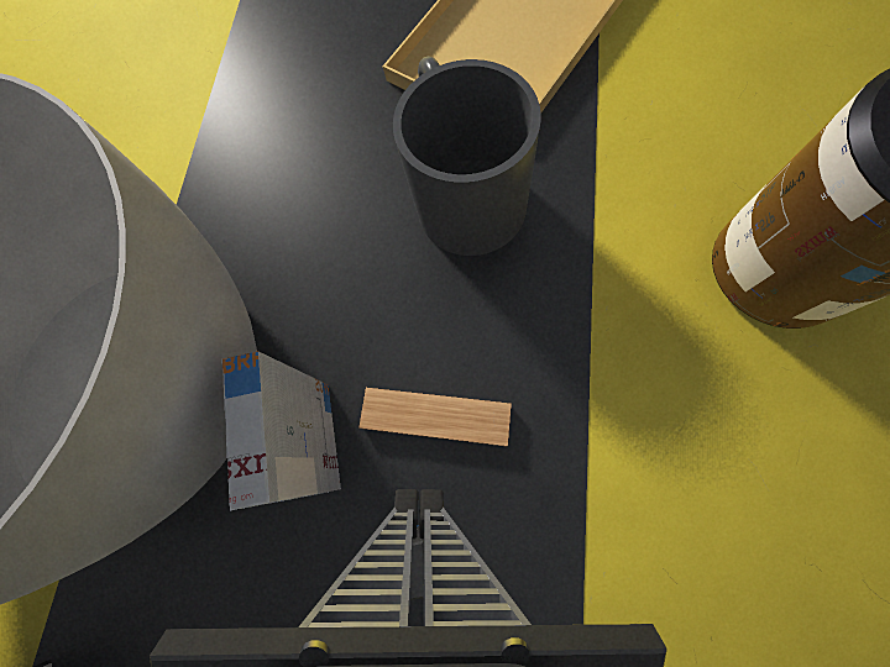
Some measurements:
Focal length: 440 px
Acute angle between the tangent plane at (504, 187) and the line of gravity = 0 degrees
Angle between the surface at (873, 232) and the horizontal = 90 degrees
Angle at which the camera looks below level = 73 degrees
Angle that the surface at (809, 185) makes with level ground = 90 degrees
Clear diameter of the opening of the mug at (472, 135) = 6.2cm
